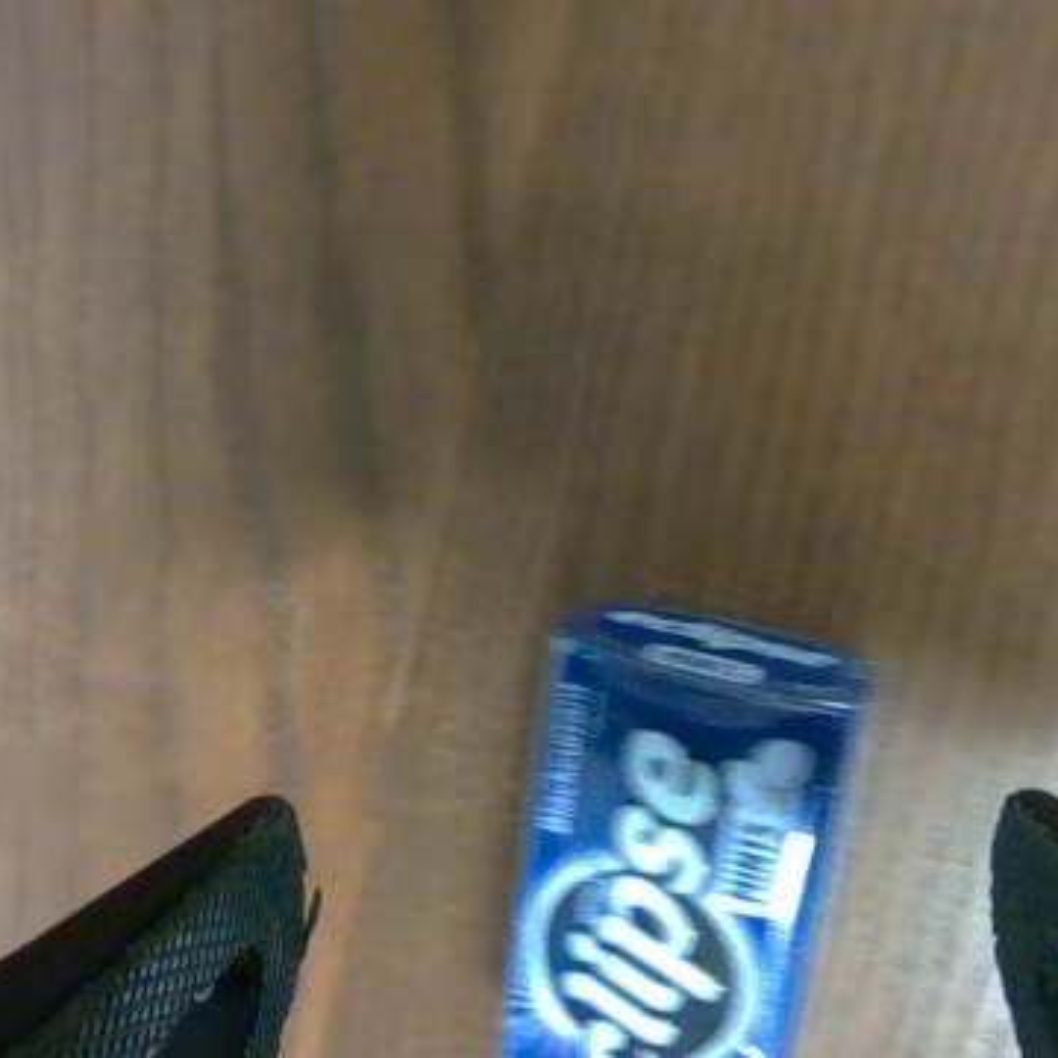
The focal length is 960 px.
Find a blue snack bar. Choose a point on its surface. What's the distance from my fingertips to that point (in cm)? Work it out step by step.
Where the fingertips would meet: pixel (632, 875), depth ≈ 9.5 cm
Blue snack bar: pixel (692, 759), depth ≈ 11.2 cm
Forward = object depth - fingertip depth = 11.2 - 9.5 = 1.7 cm
Right of the fingertips ≈ 0.7 cm
Down from the fingertips ≈ -0.7 cm
Straight-line distance = sqrt(forward^2 + right^2 + down^2) = sqrt(1.7^2 + 0.7^2 + (-0.7)^2) = 2.0 cm
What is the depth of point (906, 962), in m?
0.131
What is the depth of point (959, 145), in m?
0.115
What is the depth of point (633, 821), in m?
0.115
